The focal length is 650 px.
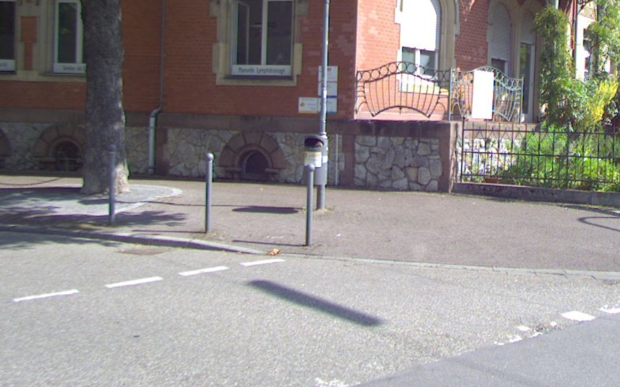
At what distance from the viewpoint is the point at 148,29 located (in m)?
14.4

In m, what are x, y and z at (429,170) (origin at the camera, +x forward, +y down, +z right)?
(12.06, -0.42, 2.28)

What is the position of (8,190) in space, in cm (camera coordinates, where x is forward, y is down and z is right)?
(1160, -8, -493)

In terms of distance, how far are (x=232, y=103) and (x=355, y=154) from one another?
287cm

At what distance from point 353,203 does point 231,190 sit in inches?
99.5

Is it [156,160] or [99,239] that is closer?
[99,239]

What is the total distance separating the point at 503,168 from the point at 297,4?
5.23 meters

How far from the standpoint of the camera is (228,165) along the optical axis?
13755mm

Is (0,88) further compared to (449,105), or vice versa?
(0,88)

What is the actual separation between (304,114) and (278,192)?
2266 mm

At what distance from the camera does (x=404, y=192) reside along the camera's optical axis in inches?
467

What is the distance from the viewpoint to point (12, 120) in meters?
15.4

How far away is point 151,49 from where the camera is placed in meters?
14.4

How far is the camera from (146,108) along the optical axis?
14611 millimetres

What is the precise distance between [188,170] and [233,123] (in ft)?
4.58

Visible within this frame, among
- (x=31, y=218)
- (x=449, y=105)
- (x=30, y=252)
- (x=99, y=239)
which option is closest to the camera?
(x=30, y=252)

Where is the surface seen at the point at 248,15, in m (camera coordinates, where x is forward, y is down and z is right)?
(17.22, -4.56, -1.61)

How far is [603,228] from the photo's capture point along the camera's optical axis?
8.76 metres

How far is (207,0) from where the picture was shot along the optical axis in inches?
540

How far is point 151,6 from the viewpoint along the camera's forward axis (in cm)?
1436

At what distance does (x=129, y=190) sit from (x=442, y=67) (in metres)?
5.89

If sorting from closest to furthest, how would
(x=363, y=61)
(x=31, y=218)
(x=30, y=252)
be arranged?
(x=30, y=252)
(x=31, y=218)
(x=363, y=61)

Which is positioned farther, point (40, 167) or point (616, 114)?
point (616, 114)
